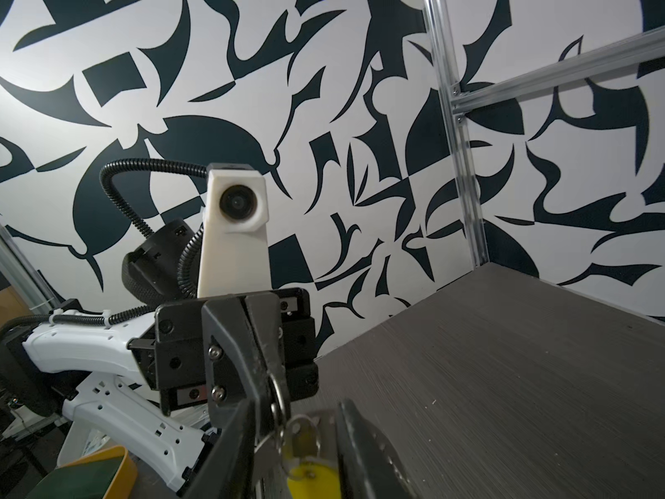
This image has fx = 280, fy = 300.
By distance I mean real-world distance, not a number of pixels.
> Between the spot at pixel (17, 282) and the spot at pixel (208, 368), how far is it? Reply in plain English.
The distance from the spot at pixel (208, 368) to the spot at pixel (17, 282) is 65.9cm.
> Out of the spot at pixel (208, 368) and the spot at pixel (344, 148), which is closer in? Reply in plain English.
Between the spot at pixel (208, 368) and the spot at pixel (344, 148), the one that comes first in depth is the spot at pixel (208, 368).
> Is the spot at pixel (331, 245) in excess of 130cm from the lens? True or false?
False
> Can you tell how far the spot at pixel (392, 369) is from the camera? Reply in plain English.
The depth of the spot at pixel (392, 369) is 61.2cm.
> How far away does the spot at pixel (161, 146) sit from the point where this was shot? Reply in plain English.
The spot at pixel (161, 146) lies at roughly 54.5cm from the camera.
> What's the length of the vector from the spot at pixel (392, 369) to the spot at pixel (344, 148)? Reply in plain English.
Between the spot at pixel (392, 369) and the spot at pixel (344, 148), the distance is 48.3cm.
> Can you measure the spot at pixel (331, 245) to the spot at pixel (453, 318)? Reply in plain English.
The actual distance between the spot at pixel (331, 245) and the spot at pixel (453, 318) is close to 32.8cm.
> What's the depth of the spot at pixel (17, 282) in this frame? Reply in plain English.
Looking through the camera, the spot at pixel (17, 282) is about 48.4cm away.
